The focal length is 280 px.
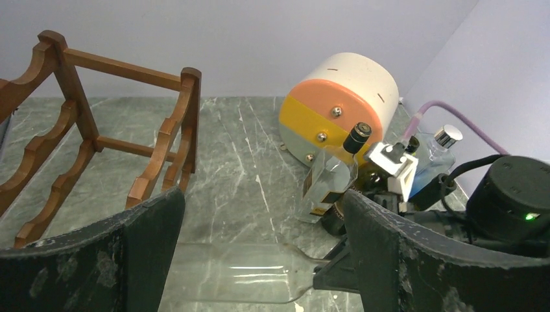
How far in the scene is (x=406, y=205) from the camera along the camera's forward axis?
275 mm

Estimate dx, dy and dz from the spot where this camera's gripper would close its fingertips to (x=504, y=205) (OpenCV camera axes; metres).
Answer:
(0.201, 0.023, 0.085)

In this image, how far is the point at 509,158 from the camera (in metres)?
0.250

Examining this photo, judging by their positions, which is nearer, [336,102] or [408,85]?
[336,102]

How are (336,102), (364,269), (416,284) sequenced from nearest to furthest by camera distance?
(416,284), (364,269), (336,102)

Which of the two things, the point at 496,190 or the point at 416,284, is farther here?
the point at 496,190

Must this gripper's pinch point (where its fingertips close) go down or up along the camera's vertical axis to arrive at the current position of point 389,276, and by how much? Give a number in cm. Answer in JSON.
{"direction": "down", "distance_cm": 2.0}

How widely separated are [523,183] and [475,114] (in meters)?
0.715

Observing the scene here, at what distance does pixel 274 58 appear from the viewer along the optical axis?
75.9 centimetres

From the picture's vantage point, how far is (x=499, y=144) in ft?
2.512

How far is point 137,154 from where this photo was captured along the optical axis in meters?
0.601

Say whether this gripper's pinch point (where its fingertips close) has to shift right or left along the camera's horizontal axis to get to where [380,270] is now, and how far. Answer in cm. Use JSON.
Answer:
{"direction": "right", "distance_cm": 4.2}

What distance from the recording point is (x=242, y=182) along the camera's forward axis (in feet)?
2.129

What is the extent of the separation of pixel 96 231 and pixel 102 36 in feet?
2.182

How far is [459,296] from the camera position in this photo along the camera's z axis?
0.185 feet

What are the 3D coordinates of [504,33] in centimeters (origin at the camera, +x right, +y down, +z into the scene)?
(61.0, -32.9, 73.4)

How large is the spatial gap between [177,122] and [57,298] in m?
0.339

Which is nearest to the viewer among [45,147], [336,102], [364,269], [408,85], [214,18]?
[364,269]

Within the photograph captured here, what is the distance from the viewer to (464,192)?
2.705ft

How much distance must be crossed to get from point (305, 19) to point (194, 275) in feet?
2.059

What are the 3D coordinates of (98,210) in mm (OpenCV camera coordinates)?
(-337, 100, 532)

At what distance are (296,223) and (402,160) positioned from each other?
35.9 centimetres

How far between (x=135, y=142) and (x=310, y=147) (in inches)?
15.96

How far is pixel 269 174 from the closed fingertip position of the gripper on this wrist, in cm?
53.4

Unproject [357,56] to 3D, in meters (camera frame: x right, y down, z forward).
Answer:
(0.188, -0.230, 0.634)

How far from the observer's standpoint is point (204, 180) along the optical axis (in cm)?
62.9

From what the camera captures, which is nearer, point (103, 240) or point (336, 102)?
point (103, 240)
